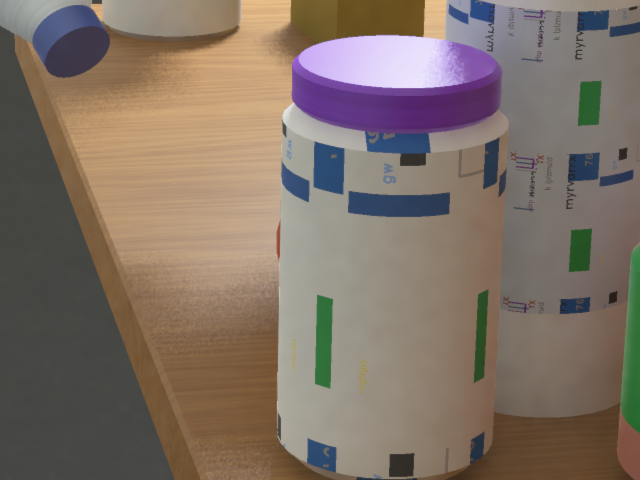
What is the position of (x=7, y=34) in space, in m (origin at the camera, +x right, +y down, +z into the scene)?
(-0.587, -0.386, 4.383)

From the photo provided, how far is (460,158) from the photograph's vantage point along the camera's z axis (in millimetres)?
743

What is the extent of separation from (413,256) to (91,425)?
6.582 feet

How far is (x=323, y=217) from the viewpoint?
75.2 centimetres

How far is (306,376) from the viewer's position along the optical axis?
0.775m

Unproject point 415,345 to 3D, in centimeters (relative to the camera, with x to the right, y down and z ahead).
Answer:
(3.1, 3.4, 75.9)

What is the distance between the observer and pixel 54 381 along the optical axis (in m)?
2.841

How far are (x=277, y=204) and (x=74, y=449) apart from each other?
164.3 centimetres

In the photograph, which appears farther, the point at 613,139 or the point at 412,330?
the point at 613,139

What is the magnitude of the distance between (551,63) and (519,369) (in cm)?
11.4

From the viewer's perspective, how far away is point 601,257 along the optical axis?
82.3 centimetres

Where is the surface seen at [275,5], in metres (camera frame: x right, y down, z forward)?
(-0.027, -0.141, 1.405)

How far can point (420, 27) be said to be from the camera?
4.277 ft

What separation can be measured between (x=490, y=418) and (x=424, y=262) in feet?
0.243

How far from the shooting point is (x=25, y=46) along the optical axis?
1.332 m

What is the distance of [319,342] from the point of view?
767 millimetres

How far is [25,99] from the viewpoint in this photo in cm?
397.9

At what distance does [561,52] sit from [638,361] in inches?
4.31

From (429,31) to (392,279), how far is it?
24.43 inches
